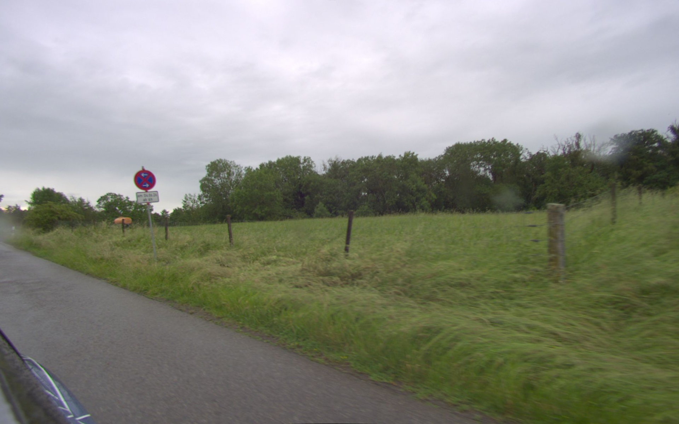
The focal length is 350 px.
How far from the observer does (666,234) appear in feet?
16.4

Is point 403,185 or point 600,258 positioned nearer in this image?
point 600,258

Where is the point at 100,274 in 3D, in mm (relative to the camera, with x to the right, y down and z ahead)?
(-6454, 1718, 9732)

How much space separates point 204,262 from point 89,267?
16.6 feet

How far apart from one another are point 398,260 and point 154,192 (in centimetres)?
784

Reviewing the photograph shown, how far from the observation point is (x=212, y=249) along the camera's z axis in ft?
36.0

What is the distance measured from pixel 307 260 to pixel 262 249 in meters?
2.26

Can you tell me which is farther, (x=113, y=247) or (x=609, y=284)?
(x=113, y=247)

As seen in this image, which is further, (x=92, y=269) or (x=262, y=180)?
(x=262, y=180)

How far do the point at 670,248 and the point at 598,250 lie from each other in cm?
77

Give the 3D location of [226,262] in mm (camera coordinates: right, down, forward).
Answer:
(-2607, 1229, 8567)

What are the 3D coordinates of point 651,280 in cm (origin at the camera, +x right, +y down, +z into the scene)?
(381, 81, 424)

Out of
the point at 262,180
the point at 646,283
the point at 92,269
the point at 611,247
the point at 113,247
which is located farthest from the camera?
the point at 262,180

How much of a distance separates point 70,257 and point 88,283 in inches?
164

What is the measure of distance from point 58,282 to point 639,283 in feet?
37.0

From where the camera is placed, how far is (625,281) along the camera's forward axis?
4.28 m

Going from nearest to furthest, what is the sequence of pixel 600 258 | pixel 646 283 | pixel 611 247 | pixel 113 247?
1. pixel 646 283
2. pixel 600 258
3. pixel 611 247
4. pixel 113 247

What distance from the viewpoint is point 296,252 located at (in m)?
8.06

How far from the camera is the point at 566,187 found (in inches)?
2867

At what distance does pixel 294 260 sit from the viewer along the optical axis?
24.9ft

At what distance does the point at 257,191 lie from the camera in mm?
73731

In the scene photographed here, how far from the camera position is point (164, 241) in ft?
44.7

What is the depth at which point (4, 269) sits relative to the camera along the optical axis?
1125 cm
